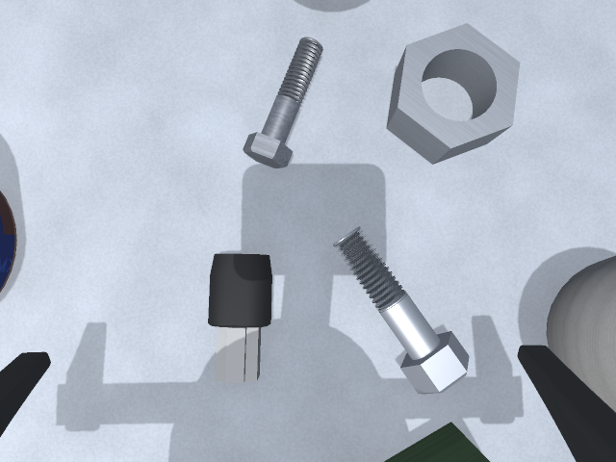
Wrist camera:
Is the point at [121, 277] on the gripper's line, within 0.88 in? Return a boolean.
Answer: False
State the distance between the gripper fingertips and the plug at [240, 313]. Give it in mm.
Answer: Approximately 22 mm.
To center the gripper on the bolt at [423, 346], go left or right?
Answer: right
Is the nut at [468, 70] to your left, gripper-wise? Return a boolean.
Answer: False
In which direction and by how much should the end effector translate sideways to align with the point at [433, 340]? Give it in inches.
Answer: 1.6 in to the right.
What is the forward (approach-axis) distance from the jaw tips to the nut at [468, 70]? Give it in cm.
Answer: 5.9 cm forward.
